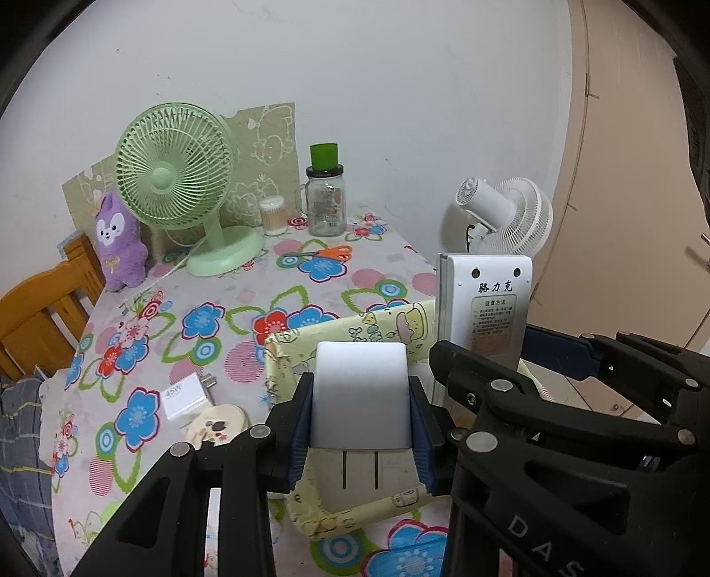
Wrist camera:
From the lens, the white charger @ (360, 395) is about 10 centimetres away.
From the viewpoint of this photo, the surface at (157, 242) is 51 centimetres away.
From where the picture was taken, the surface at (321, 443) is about 9 centimetres away.
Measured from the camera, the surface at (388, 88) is 49 centimetres away.
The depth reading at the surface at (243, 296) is 41 centimetres.
